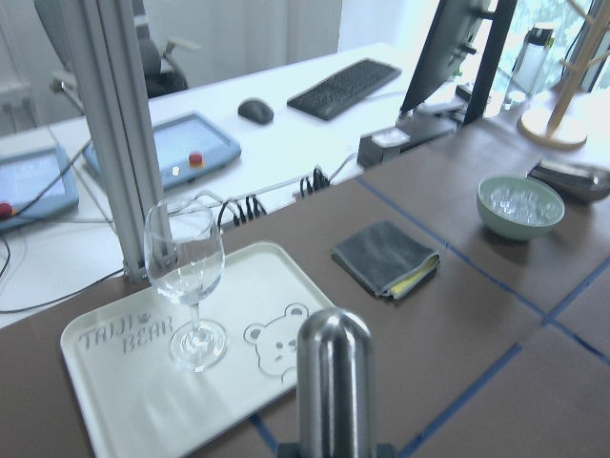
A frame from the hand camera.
Which lies at a shorter distance from the camera: the spot at pixel (x=334, y=70) or the spot at pixel (x=261, y=244)?
the spot at pixel (x=261, y=244)
Find the distance between the spot at pixel (x=106, y=47) and the camera. I need it in cm. A rough figure will do.
approx. 40 centimeters
The spot at pixel (x=558, y=349) is how far from the camera in cm? A rough figure will do.
approx. 56 centimeters
Please give distance of the spot at pixel (x=589, y=394) from the spot at pixel (x=32, y=234). I need it in cm. A rough figure will do.
approx. 85 centimeters
Say the depth of the spot at pixel (x=32, y=234). I need it in cm. A rough figure will do.
approx. 75 centimeters
